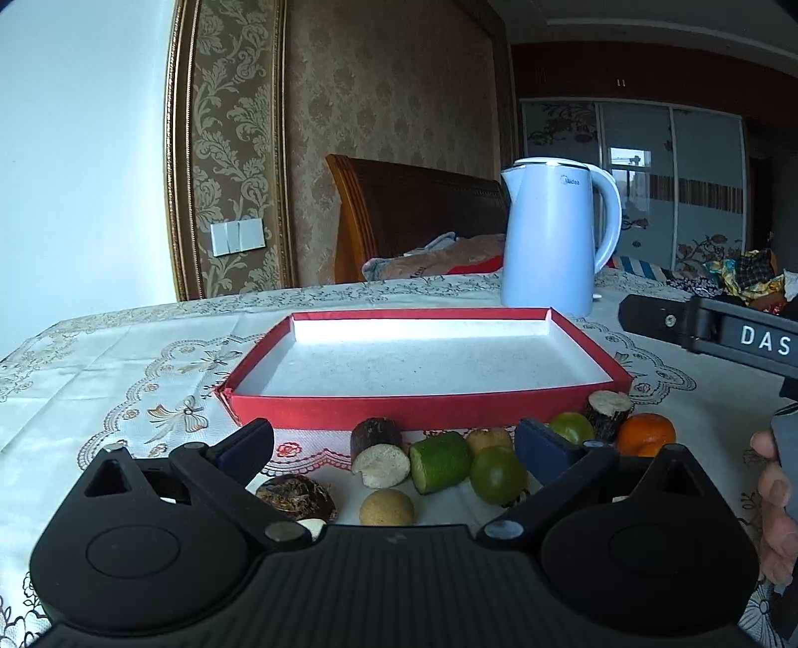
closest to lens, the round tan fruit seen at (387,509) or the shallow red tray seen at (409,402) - The round tan fruit.
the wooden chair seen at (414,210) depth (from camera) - 160.1 cm.
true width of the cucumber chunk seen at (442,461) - 3.8 cm.
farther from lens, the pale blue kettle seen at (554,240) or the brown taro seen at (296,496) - The pale blue kettle.
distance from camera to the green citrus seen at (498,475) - 18.7 cm.
